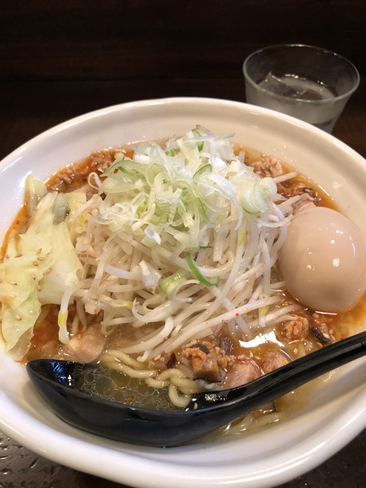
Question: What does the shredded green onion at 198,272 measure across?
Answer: The physical width of the shredded green onion at 198,272 comes out to 0.3cm.

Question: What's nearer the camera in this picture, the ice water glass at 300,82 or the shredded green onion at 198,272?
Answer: Looking at the ice water glass at 300,82 and the shredded green onion at 198,272, what sits nearer the lens is the shredded green onion.

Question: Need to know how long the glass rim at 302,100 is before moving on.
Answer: The true length of the glass rim at 302,100, not its pixel size, is 7.9cm.

